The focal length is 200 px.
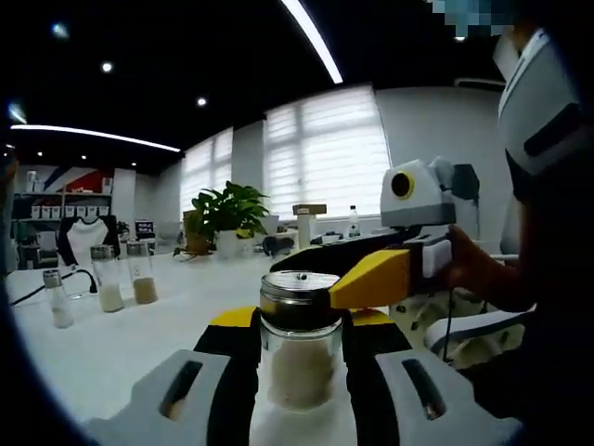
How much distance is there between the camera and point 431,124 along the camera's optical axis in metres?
1.781

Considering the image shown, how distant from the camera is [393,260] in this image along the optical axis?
9.6cm

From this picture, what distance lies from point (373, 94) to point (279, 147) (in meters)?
1.550

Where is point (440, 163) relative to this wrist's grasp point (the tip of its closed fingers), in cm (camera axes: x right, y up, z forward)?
(14.3, 10.9, 3.2)

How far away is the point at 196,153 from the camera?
11.775ft

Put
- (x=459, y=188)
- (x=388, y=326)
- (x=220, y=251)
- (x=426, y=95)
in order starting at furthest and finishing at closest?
(x=426, y=95) > (x=459, y=188) > (x=220, y=251) > (x=388, y=326)

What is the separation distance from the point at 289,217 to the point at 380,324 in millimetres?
2581

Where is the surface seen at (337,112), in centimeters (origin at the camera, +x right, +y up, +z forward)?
(46.6, 146.2, 231.0)

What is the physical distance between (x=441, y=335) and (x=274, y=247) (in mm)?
712

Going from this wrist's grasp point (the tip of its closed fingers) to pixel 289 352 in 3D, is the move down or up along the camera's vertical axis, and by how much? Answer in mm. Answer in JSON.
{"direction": "down", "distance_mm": 20}

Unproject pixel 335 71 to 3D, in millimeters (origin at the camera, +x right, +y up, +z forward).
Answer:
(371, 1705, 1707)

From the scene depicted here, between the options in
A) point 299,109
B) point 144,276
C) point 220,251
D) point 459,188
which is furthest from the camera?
point 299,109

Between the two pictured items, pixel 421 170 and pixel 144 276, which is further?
pixel 144 276

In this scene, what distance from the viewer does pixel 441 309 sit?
48.15 inches

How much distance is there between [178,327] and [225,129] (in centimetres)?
372.1

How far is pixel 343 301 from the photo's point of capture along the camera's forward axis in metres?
0.086

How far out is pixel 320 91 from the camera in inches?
94.02

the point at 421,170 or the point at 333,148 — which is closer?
the point at 421,170

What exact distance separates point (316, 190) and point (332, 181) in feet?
0.762

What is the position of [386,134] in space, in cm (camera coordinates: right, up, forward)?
(101.5, 105.6, 204.0)

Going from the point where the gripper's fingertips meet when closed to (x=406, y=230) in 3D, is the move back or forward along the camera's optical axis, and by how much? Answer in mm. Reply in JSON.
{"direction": "forward", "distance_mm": 46}

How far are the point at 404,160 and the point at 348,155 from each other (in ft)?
2.279

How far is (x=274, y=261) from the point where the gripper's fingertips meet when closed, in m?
0.656

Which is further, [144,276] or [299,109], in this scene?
[299,109]

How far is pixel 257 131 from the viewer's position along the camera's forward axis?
2.834 metres

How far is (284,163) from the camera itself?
2.661 m

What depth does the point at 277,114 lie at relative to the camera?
8.842ft
